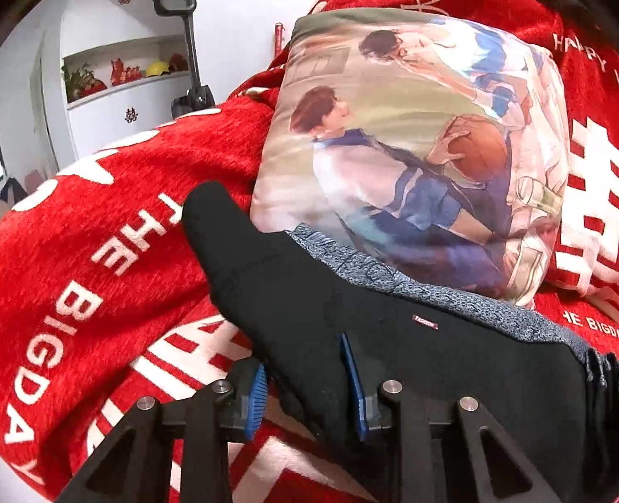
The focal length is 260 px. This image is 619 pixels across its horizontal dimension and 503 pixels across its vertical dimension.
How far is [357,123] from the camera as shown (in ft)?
0.701

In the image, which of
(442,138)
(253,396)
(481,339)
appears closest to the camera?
(253,396)

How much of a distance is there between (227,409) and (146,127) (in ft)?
7.637

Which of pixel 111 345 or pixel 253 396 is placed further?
pixel 111 345

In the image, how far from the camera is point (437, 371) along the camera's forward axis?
146 millimetres

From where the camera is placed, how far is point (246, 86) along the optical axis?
0.410 m

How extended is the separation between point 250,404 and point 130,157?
244mm

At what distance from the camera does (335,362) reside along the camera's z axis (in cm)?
10.3

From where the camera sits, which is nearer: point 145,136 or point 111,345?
point 111,345

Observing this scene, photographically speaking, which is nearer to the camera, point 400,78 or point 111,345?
point 111,345

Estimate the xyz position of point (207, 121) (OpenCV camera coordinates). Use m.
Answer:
(-0.128, -0.167, 0.276)

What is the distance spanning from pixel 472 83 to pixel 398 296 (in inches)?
8.35

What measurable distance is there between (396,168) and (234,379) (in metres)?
0.201

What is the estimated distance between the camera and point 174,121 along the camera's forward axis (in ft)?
0.920

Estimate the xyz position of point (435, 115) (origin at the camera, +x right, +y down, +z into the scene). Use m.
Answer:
(0.110, -0.122, 0.182)

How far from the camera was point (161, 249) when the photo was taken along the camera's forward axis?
8.45 inches

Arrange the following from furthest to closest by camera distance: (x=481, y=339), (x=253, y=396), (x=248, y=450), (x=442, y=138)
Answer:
(x=442, y=138)
(x=481, y=339)
(x=248, y=450)
(x=253, y=396)

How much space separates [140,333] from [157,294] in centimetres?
4.3

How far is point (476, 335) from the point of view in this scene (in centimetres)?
16.6

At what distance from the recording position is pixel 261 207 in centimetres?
28.7

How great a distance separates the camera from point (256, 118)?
1.061 ft

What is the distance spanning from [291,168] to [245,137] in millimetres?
99

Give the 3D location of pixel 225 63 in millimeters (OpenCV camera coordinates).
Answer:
(-282, -654, 668)
